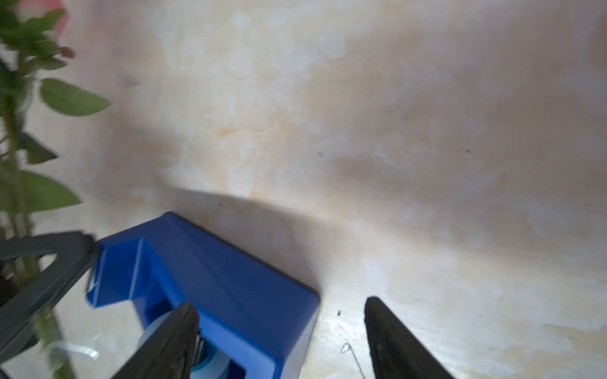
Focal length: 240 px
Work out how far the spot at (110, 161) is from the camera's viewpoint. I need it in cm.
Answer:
24.9 centimeters
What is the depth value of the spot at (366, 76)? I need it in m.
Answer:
0.159 meters
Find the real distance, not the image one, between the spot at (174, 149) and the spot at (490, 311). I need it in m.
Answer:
0.251 meters
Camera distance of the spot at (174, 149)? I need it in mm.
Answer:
216 millimeters
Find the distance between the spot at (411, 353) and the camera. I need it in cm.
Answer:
7.2 centimeters
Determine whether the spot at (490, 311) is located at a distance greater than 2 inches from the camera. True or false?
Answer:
true
